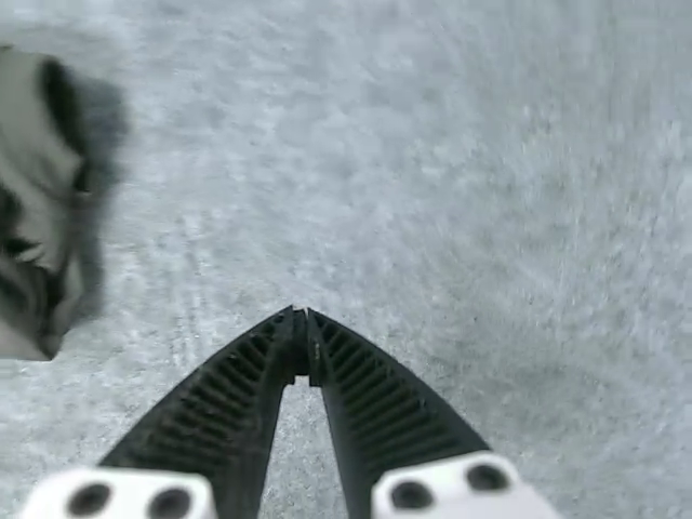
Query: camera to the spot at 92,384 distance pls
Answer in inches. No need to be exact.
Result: About 9 in from the camera.
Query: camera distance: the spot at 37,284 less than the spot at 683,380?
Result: yes
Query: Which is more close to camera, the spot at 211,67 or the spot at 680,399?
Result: That's the spot at 211,67.
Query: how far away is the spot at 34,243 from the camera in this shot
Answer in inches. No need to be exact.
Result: Approximately 8 in.
